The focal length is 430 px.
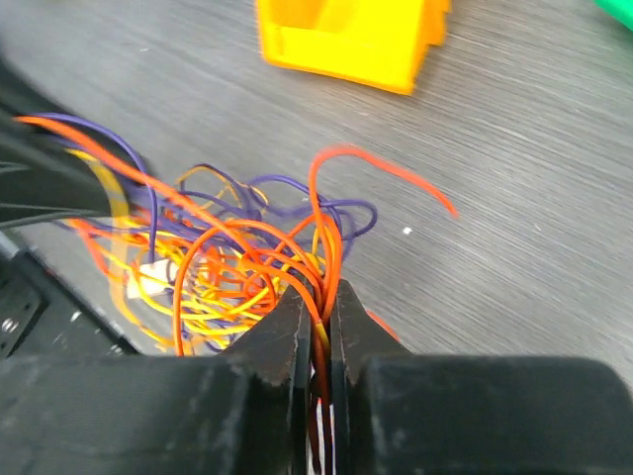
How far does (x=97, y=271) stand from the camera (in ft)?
1.239

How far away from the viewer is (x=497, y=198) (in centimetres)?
27.6

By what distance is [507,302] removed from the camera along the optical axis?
0.261 meters

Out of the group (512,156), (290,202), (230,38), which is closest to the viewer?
(512,156)

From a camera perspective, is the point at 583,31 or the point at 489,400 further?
the point at 583,31

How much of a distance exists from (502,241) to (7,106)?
25.9 centimetres

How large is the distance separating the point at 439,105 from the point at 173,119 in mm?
233

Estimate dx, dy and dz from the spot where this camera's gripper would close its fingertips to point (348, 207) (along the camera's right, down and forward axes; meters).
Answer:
(0.021, -0.039, 0.162)

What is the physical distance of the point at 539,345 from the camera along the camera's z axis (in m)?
0.250

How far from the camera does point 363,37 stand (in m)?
0.335

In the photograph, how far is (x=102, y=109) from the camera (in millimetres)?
423

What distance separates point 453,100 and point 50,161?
25.3 cm

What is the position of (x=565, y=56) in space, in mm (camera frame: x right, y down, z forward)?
(167, -121, 279)

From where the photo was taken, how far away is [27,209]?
0.537 ft

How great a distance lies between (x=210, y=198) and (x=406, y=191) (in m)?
0.160

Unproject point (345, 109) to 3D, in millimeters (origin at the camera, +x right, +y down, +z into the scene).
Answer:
(23, -99, 329)

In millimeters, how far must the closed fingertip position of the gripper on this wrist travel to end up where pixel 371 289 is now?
148

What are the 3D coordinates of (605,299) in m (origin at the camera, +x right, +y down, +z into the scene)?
(0.170, 0.036, 0.242)

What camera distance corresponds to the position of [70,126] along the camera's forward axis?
15.2 centimetres

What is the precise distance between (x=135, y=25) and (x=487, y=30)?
33.6 centimetres

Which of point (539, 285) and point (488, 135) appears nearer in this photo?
point (539, 285)

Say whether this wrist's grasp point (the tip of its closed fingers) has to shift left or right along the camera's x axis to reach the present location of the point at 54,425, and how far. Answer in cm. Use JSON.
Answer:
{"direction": "left", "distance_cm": 2.2}

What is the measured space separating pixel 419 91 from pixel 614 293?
18.4 centimetres

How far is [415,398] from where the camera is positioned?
0.106 ft

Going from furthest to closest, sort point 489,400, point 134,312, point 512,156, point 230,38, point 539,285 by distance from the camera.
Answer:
1. point 230,38
2. point 134,312
3. point 512,156
4. point 539,285
5. point 489,400

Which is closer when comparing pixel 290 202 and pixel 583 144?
pixel 583 144

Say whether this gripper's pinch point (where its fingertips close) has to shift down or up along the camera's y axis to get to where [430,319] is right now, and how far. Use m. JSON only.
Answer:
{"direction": "down", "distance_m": 0.036}
